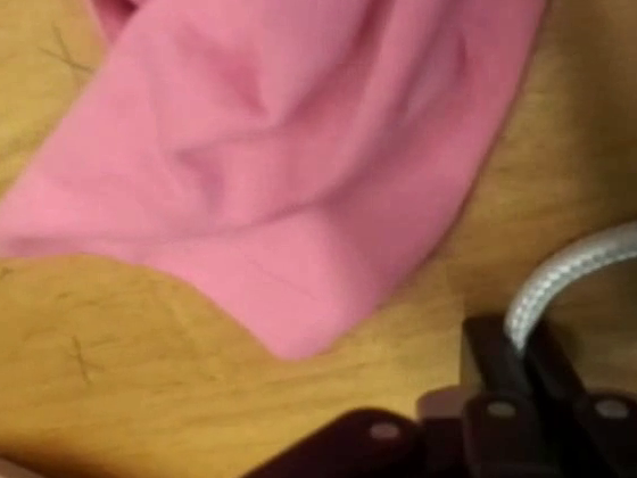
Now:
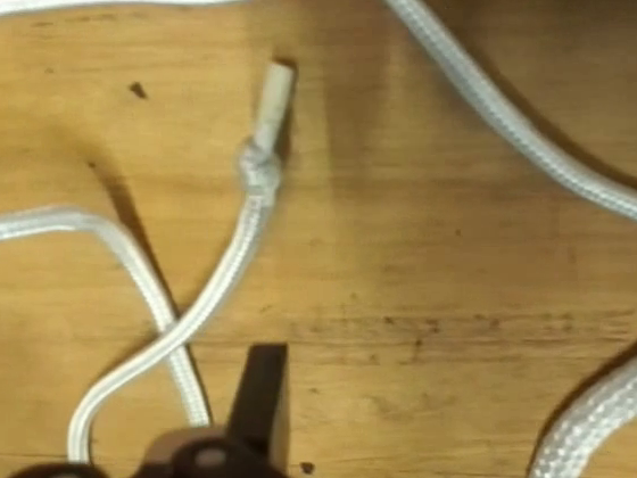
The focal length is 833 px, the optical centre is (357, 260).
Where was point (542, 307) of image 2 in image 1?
out of view
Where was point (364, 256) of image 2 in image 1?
out of view
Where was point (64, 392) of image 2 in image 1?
out of view
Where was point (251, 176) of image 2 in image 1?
out of view
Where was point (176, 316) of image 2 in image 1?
out of view
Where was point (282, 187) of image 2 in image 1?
out of view
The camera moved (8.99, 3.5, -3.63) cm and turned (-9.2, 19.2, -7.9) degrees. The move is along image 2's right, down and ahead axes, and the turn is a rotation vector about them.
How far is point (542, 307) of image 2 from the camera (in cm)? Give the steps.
Same point in image 1: out of view, so can't triangulate
Depth ≈ 22.7 cm
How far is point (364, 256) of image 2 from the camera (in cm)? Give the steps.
Same point in image 1: out of view, so can't triangulate
Depth ≈ 22.5 cm
